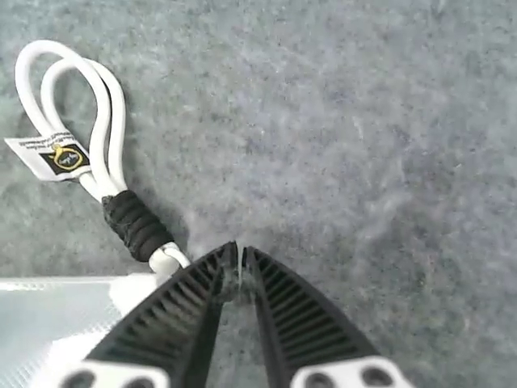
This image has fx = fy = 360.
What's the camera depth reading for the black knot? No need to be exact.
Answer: It's 150 mm away.
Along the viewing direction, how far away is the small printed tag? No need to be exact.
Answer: Close to 167 mm.
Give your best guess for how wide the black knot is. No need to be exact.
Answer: The black knot: about 16 mm.
